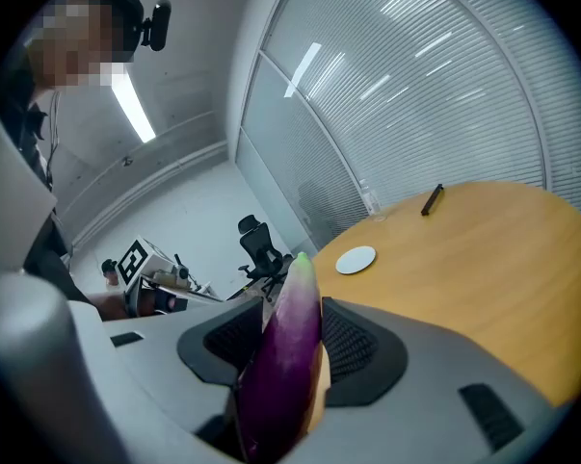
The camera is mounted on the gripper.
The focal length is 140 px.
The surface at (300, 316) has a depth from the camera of 0.09 m.
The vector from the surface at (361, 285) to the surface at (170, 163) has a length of 3.58 m.
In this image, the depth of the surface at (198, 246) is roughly 2.67 m.
